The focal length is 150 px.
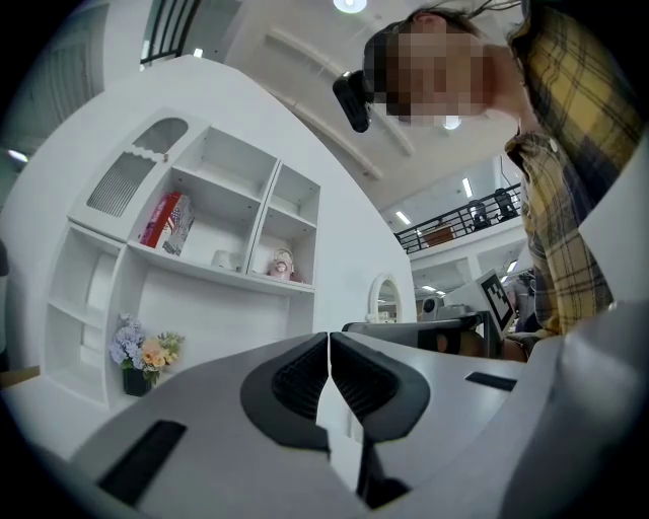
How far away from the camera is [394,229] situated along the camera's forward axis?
20.258 ft

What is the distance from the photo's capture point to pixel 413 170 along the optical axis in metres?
4.550

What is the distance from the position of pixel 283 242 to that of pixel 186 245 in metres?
0.504

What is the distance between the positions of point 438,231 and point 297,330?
4.760 metres

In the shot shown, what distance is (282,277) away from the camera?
0.683 metres

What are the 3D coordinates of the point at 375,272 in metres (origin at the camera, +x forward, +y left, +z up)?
(1.488, -0.513, -0.143)

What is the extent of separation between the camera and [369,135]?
13.890 feet

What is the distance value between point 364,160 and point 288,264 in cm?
583.4

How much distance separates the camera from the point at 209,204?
1.881 ft

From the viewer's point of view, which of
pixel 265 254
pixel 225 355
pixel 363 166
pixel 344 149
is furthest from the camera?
pixel 363 166

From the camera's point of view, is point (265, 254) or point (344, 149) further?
point (344, 149)

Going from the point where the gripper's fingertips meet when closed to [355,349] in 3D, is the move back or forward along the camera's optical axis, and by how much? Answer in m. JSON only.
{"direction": "back", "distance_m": 0.028}

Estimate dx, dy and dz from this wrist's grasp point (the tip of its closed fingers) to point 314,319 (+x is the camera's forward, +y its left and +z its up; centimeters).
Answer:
(50.0, 4.8, -20.5)

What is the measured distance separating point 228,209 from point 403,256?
2260 millimetres

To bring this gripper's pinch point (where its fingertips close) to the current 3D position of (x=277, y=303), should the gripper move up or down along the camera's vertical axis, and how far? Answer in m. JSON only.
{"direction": "down", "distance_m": 0.185}

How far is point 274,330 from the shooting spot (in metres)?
0.704

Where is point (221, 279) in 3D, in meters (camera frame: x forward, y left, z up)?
(0.532, 0.403, -0.084)

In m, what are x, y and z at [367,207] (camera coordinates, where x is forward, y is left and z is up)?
(1.833, -0.540, 0.638)

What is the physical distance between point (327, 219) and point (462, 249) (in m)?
3.540

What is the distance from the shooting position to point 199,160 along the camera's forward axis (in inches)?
23.31

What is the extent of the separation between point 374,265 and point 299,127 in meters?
1.758

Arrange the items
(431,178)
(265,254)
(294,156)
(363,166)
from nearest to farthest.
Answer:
(265,254)
(294,156)
(431,178)
(363,166)

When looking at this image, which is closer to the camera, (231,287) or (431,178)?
(231,287)

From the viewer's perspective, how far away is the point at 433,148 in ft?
12.879

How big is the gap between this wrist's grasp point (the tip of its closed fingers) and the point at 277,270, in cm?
62.2

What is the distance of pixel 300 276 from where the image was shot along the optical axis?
73.3 centimetres

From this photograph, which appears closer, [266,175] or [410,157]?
[266,175]
